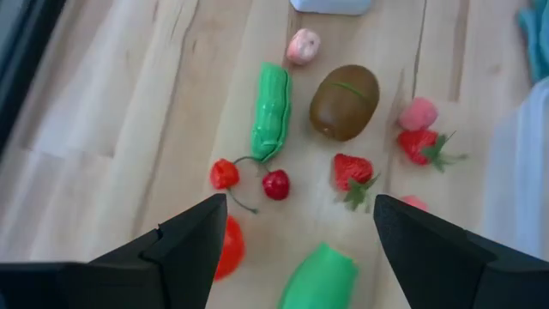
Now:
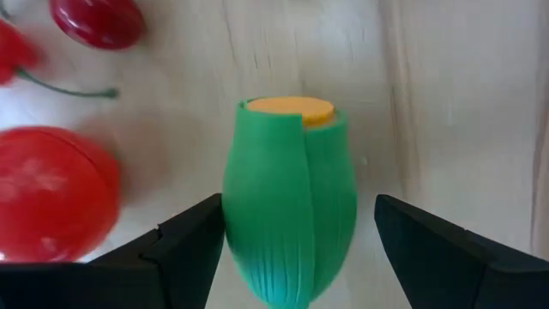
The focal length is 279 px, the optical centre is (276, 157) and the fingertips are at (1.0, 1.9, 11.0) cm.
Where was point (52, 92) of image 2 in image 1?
[232, 199]
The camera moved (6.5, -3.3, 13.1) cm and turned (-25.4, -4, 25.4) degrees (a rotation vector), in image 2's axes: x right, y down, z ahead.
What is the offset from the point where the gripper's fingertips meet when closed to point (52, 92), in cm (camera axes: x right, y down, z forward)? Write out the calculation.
Match in image 1: (232, 199)
Lens distortion: small
Corrected for the turn = (232, 199) rotated by (25.4, 4, -25.4) degrees = (246, 88)
Shift in x = 246 - 52 = 194 px
Pixels from centre = 246 - 276 = -30 px
Depth = (focal length * move right - pixels from centre * move ahead) / shift = (279 * 6.5 - (-30) * 13.1) / 194 = (1813.5 - (-393)) / 194 = 2206.5 / 194 = 11.4 cm
Right of the camera = (x - centre x) * depth / focal length = (52 - 276) * 11.4 / 279 = -9.2 cm
Down from the camera = (y - centre y) * depth / focal length = (92 - 157) * 11.4 / 279 = -2.7 cm
From the fingertips = (right, down, depth) - fingertips = (-9.2, -2.7, 11.4) - (1.0, 1.9, 11.0) = (-10.2, -4.6, 0.4) cm
Between the fingers? no
